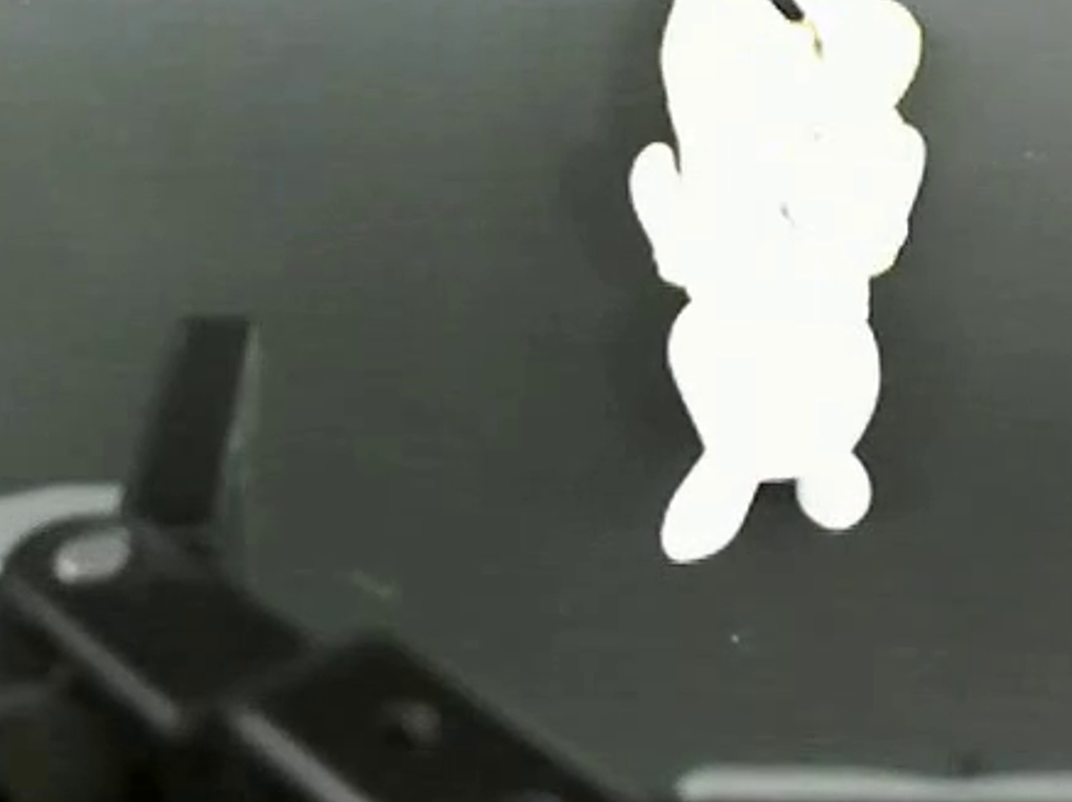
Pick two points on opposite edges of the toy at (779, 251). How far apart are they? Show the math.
True size ≈ 8.0 cm
Edges: (773, 1), (785, 484)
Size in pixels = √((785 - 773)² + (484 - 1)²) = 483 px
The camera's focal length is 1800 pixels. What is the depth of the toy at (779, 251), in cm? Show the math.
Depth = focal length · true size / size in pixels = 1800 · 8.0 / 483 = 29.8 cm
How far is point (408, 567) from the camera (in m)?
0.338
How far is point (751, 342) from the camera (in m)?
0.296
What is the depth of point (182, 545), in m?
0.122
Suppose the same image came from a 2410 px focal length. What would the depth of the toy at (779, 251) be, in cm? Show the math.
Depth = focal length · true size / size in pixels = 2410 · 8.0 / 483 = 39.9 cm
